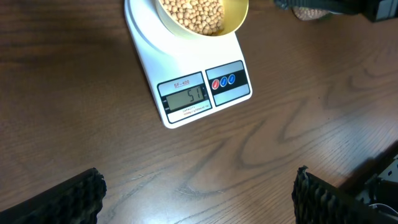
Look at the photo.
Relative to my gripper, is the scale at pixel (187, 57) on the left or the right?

left

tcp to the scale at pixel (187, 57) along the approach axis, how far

21 centimeters

